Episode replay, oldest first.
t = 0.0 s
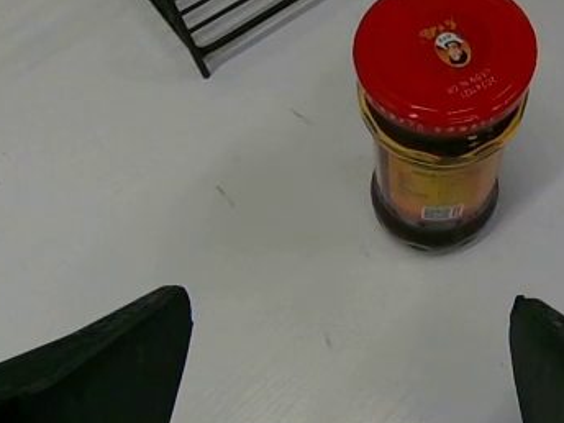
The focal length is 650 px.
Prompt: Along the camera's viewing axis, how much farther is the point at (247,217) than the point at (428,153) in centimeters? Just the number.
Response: 12.5

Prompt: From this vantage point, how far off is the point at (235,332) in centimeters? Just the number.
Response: 33.6

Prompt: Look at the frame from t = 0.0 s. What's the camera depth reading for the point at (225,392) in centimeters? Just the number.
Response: 32.4

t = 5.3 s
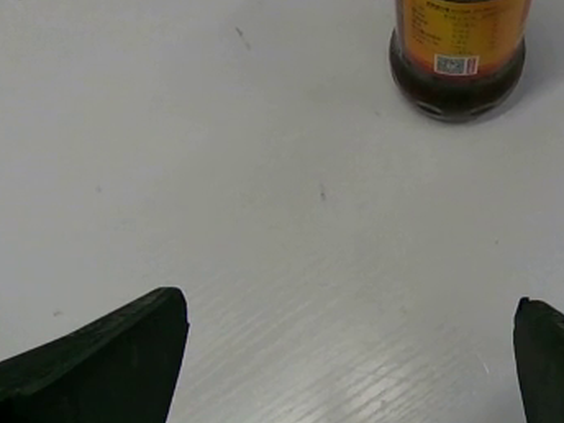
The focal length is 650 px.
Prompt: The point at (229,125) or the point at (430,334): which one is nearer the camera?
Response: point at (430,334)

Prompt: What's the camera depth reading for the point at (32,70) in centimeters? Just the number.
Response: 37.7

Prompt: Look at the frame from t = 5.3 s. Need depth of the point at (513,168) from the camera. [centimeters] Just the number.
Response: 30.3

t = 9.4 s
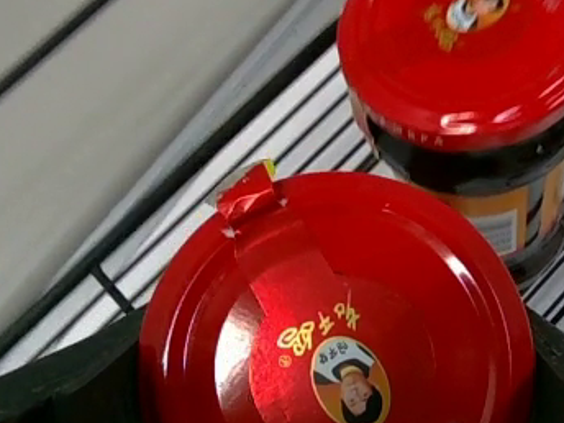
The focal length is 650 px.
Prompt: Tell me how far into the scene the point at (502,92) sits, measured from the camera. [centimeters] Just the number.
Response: 14.3

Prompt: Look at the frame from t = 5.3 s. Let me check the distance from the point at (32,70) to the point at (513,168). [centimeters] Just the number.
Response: 26.5

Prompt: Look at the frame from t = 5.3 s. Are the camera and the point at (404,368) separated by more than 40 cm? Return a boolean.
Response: false

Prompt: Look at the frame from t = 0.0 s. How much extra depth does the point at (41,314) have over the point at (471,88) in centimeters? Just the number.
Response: 14.6

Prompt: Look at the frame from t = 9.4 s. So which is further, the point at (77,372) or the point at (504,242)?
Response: point at (504,242)

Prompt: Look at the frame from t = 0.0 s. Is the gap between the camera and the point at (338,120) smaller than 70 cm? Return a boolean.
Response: true

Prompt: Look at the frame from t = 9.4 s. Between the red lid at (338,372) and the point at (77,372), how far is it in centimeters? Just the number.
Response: 3.9

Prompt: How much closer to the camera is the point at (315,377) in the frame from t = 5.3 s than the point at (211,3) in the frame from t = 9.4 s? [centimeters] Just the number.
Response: 20.1

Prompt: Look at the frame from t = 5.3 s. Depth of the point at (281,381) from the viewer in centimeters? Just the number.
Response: 29.1

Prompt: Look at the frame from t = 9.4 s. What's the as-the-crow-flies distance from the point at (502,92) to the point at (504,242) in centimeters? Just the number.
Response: 7.6

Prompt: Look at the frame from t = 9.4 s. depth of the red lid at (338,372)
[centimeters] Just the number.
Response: 10.3

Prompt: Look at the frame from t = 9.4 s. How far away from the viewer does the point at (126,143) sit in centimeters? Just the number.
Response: 50.1

